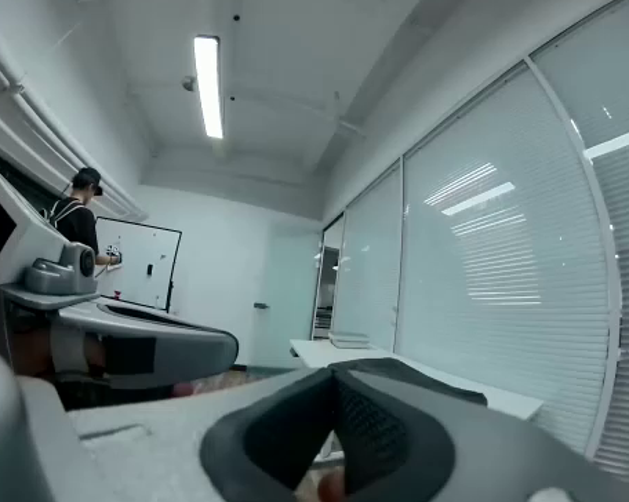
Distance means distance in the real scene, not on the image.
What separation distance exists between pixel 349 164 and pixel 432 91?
163.2cm

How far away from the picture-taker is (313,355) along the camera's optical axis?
39.63 inches

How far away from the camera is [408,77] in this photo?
1649 millimetres

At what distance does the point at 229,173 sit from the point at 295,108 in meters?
1.654

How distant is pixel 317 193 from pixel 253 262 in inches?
67.39

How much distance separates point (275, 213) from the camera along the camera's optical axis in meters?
3.513

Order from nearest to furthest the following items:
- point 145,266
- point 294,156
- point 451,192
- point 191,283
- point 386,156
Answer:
point 451,192 → point 386,156 → point 145,266 → point 191,283 → point 294,156

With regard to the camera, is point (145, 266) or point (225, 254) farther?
point (225, 254)

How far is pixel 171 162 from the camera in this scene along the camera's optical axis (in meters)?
3.240

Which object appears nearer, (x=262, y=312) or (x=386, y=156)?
(x=386, y=156)

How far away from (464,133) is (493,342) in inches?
45.88

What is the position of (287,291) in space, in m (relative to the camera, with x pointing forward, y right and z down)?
(3.267, -0.434, 0.646)

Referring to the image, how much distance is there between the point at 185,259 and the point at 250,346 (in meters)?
1.659

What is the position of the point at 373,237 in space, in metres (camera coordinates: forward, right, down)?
(1.853, 0.535, -0.124)

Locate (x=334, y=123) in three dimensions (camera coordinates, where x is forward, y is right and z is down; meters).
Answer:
(2.573, 0.241, -1.721)

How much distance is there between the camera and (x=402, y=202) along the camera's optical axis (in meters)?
1.482

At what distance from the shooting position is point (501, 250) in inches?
27.11

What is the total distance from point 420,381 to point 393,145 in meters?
1.906

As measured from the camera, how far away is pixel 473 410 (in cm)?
4.8

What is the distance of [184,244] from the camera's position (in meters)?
3.015

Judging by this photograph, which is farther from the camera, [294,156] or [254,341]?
[294,156]

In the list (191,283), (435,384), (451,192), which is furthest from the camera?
(191,283)

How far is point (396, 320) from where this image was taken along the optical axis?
1.260 m
